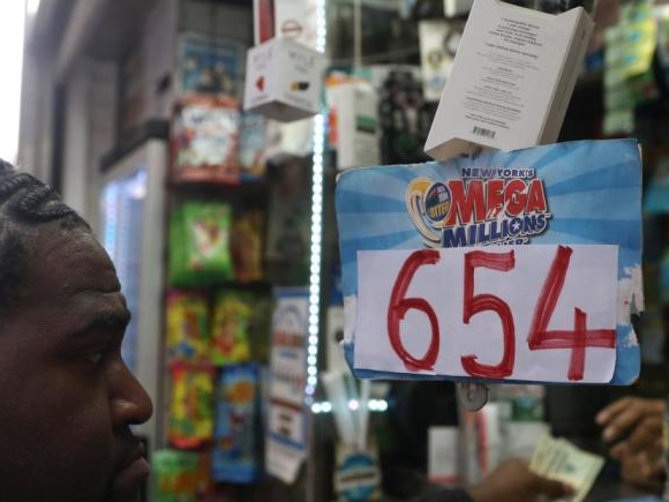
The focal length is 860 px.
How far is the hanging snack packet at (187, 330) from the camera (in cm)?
336.7
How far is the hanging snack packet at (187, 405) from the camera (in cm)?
332.6
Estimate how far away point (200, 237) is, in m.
3.264
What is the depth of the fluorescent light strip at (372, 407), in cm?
222.0
